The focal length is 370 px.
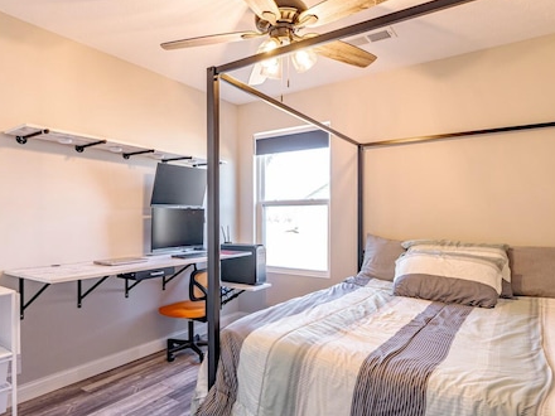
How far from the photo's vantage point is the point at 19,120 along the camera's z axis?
226 centimetres

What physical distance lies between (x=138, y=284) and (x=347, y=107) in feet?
8.08

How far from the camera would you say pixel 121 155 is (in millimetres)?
2913

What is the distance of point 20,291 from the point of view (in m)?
2.16

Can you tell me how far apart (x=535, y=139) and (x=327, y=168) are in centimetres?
159

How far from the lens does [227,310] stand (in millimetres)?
4009

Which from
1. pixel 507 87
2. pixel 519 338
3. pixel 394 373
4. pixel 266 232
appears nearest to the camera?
pixel 394 373

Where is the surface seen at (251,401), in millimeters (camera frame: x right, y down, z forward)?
(-109, 788, 1459)

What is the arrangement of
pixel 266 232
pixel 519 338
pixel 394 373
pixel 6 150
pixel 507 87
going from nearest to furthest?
1. pixel 394 373
2. pixel 519 338
3. pixel 6 150
4. pixel 507 87
5. pixel 266 232

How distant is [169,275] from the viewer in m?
3.07

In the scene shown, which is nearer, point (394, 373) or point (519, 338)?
point (394, 373)

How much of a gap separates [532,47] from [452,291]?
187 centimetres

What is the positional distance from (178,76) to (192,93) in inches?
11.9

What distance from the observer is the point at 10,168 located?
7.21 feet

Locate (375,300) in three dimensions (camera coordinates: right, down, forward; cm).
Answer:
(57, 56, 230)

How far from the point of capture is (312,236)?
386cm

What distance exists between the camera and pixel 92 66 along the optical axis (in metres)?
2.72

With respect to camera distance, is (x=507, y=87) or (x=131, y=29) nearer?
(x=131, y=29)

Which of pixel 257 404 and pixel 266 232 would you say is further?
pixel 266 232

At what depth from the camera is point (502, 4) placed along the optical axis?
2485mm

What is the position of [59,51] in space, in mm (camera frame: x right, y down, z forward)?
(-1540, -1106, 2507)

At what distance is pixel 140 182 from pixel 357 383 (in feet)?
8.01

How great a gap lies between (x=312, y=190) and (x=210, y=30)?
1853 millimetres
